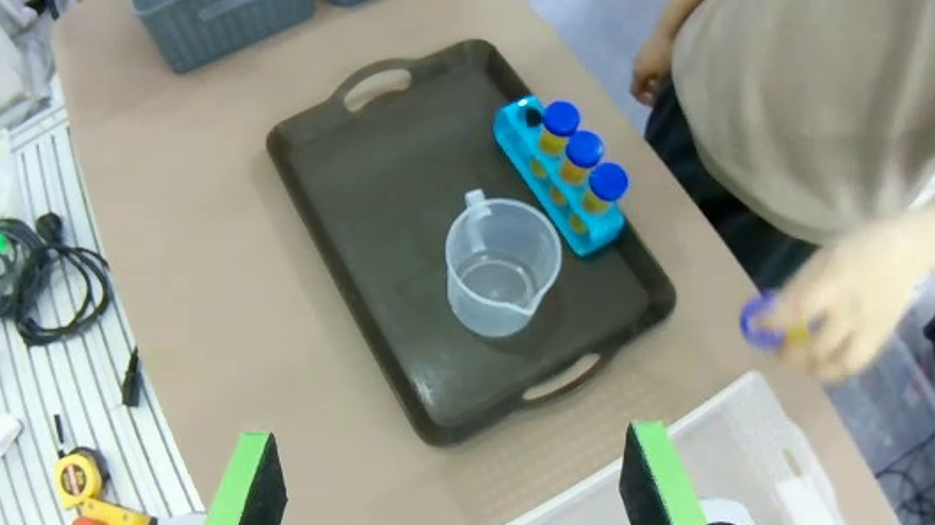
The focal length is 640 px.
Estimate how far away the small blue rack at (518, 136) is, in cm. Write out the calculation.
Actual span ≈ 17.4 cm
Edges: (509, 105), (607, 244)
Apparent span = √((607 - 509)² + (244 - 105)²) = 170 px
Distance from the camera = focal length × actual span / apparent span = 640 × 17.4 / 170 = 65.5 cm
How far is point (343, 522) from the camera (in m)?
0.549
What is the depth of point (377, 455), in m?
0.574
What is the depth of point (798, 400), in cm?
58.4
